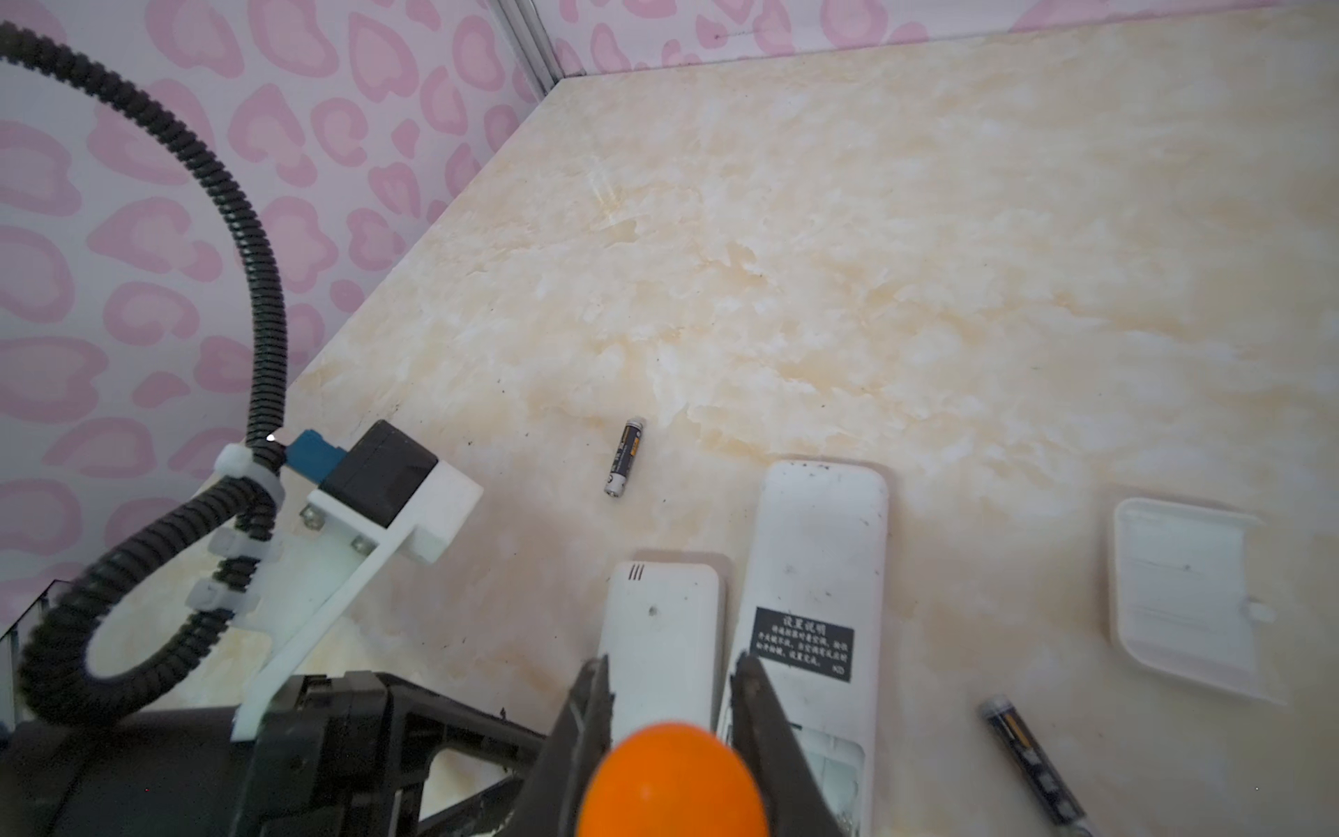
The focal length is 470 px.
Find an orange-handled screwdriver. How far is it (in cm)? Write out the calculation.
Position in the image: (674, 783)
Opposite edges: (591, 779), (754, 779)
Span in pixels = 754 - 591 = 163 px
True span: about 2.2 cm
Distance = focal length * true span / span in pixels = 470 * 2.2 / 163 = 6.3 cm
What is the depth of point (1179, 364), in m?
0.195
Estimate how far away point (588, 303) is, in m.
0.354
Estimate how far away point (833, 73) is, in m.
0.387
